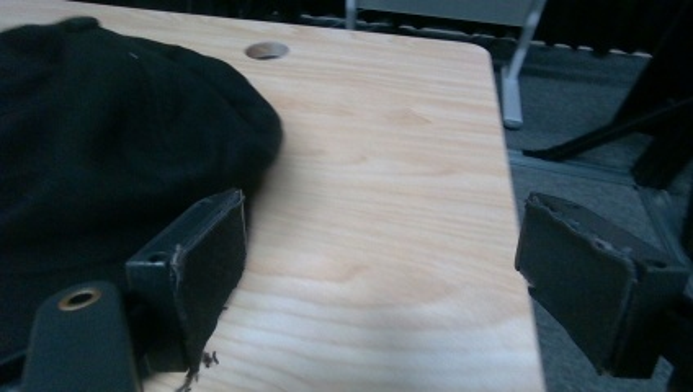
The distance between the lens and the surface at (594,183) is 113.2cm.
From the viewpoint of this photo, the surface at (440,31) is 191.4cm away.
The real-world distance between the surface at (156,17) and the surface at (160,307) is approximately 54.4cm.
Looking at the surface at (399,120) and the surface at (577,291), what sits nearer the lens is the surface at (577,291).
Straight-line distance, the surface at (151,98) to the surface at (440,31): 202.3cm.
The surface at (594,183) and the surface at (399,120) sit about 111.1cm from each other.
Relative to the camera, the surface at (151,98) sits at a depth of 17.7cm.
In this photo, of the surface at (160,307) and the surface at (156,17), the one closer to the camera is the surface at (160,307).
